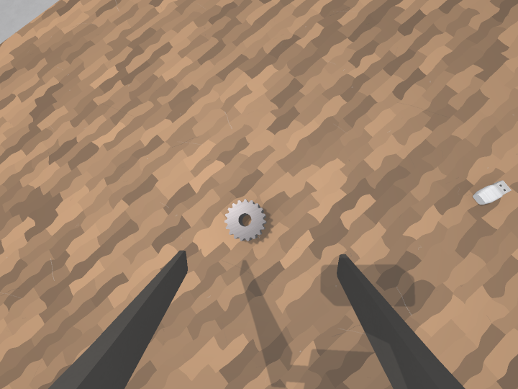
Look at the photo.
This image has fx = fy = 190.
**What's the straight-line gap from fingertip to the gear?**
7.2 centimetres.

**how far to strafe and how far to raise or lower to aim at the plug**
Right by 22.8 centimetres, up by 2.7 centimetres.

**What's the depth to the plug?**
18.6 centimetres.

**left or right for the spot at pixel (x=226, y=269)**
Left.

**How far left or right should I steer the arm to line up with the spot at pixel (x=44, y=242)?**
Left by 26.4 centimetres.

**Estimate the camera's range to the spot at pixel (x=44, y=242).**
22.6 centimetres.

